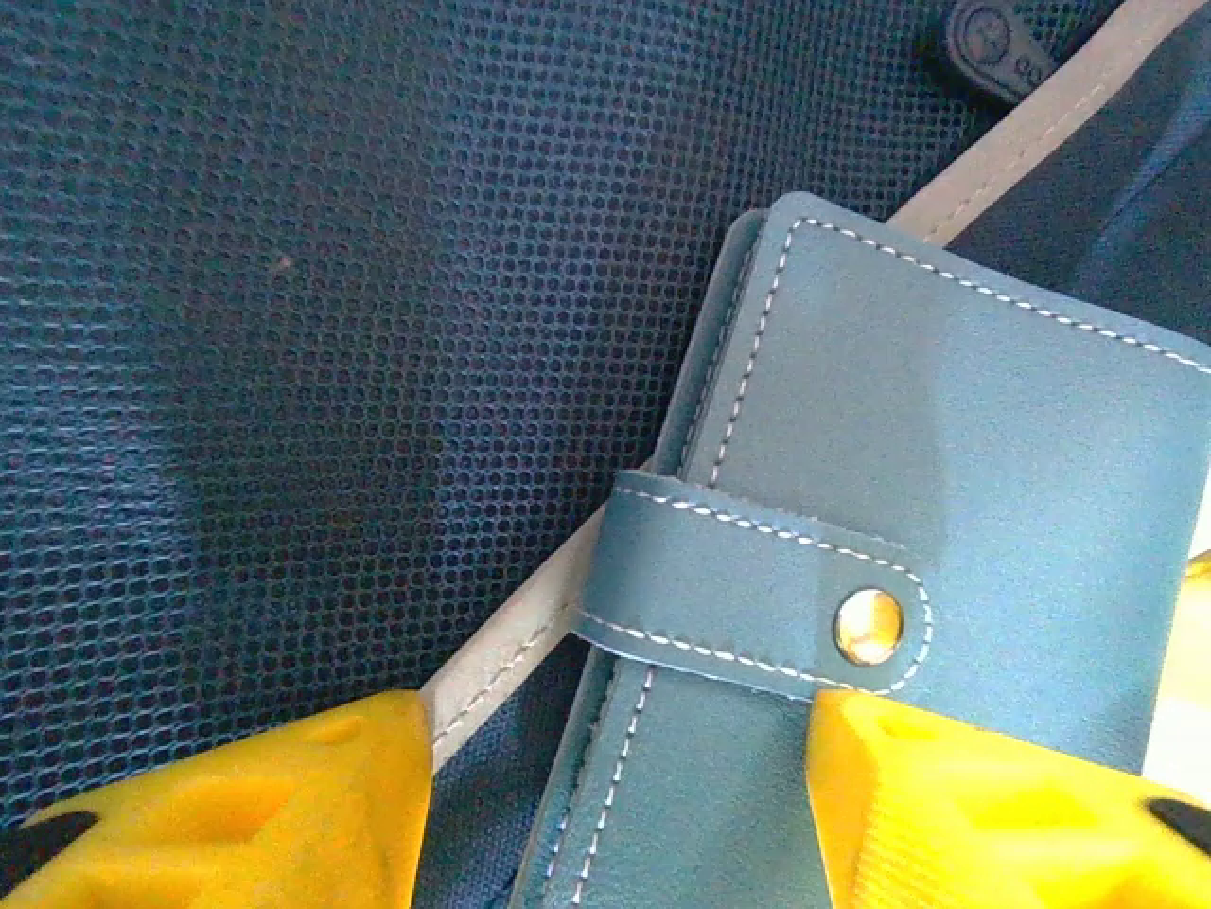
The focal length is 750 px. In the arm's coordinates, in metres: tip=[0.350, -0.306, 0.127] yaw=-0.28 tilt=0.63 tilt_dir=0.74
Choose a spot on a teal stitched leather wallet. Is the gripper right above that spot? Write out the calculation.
Teal stitched leather wallet: pixel (943, 434)
Going straight down, the gripper lands at: (618, 730)
Offset right in the image ≈ 0.042 m
Offset up in the image ≈ 0.037 m
Image right, in the arm's axes = (cos(yaw), sin(yaw)) = (cos(-0.28), sin(-0.28)) = (0.961, -0.276)
Image up, in the arm's axes = (-sin(yaw), cos(yaw)) = (0.276, 0.961)
Move = offset right * image right + offset up * image up = 0.042 * (0.961, -0.276) + 0.037 * (0.276, 0.961) = (0.051, 0.024) m
Goal = tip + move = (0.350, -0.306) + (0.051, 0.024) = (0.401, -0.282) m
Length of the move = sqrt(0.051^2 + 0.024^2) = 0.056 m
Lined up (within 0.02 m)? 0.056 >= 0.02, so no
